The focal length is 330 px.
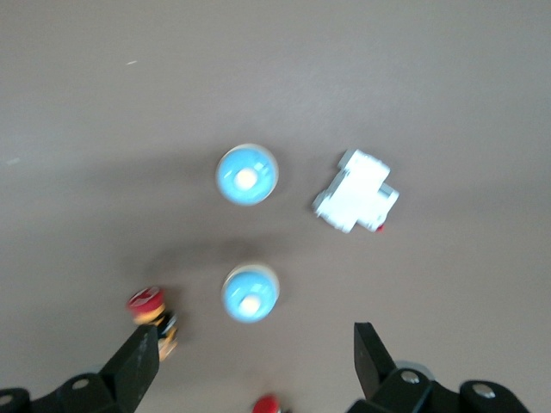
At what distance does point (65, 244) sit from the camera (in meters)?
0.376

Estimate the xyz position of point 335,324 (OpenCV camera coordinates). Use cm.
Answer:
(7.2, 14.5, 41.3)

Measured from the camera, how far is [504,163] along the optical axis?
376 mm

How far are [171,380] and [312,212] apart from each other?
279 mm

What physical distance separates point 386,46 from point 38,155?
387 millimetres

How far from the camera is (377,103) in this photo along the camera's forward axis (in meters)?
0.357

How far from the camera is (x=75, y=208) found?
1.207ft

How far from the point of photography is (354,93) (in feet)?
1.163

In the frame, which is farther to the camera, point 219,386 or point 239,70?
point 219,386

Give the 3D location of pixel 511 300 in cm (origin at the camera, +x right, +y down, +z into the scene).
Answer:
(29.5, 11.7, 41.5)

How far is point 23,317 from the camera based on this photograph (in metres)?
0.393

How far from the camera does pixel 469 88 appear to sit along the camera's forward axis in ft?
1.171

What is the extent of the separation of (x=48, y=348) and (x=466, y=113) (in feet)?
1.841

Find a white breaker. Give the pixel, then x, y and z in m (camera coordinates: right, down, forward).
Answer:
[355, 192], at (0.080, -0.016, 0.343)

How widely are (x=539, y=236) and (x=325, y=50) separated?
0.336 metres

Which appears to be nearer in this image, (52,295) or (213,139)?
(213,139)

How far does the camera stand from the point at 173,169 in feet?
1.195

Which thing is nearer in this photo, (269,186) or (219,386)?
(269,186)
